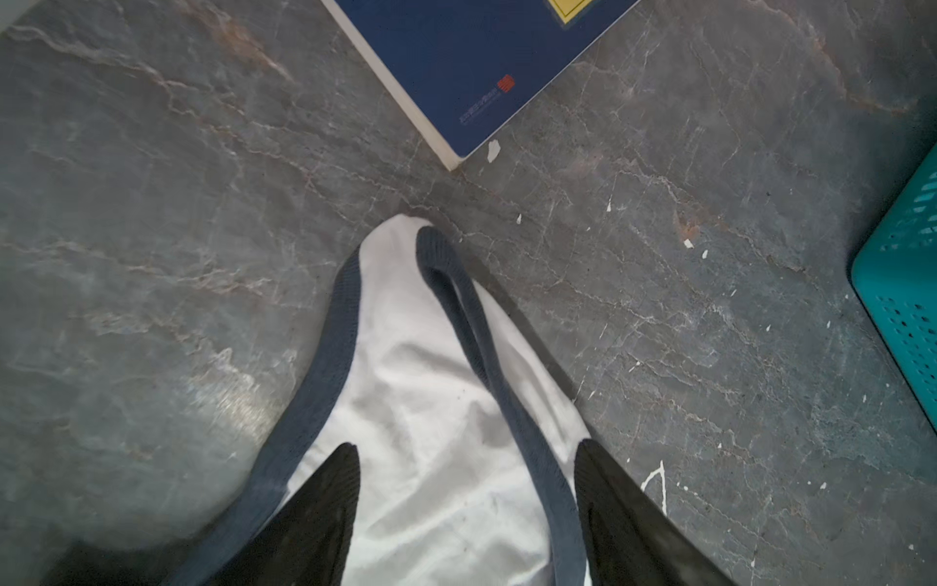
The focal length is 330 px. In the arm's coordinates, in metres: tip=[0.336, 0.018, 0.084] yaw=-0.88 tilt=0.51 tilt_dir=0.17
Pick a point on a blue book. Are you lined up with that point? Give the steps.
Blue book: at (482, 61)
Spot straight below the gripper: (430, 389)
Gap right in the picture ≈ 0.021 m
Gap up in the picture ≈ 0.141 m
Picture right, in the arm's axes = (cos(yaw), sin(yaw)) = (cos(-0.88), sin(-0.88)) = (0.637, -0.771)
Picture up, in the arm's axes = (-sin(yaw), cos(yaw)) = (0.771, 0.637)
Move = gap right · picture right + gap up · picture up = 0.021 · (0.637, -0.771) + 0.141 · (0.771, 0.637) = (0.122, 0.074) m
Target = tip + move = (0.336, 0.018) + (0.122, 0.074) = (0.458, 0.092) m
Distance to move = √(0.122² + 0.074²) = 0.143 m
Lined up (within 0.02 m)? 0.143 ≥ 0.02, so no
